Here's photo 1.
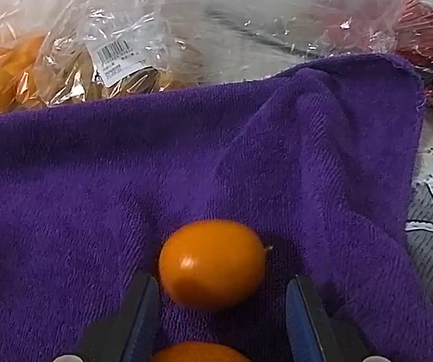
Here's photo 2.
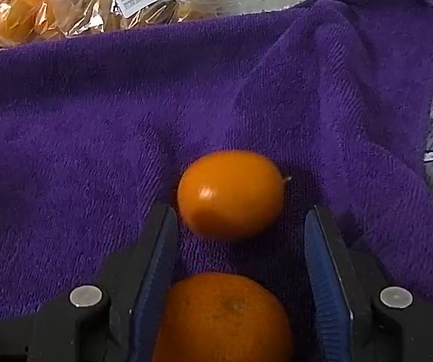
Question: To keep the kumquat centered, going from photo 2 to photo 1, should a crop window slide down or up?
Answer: down

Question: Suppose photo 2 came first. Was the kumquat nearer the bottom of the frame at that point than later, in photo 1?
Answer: no

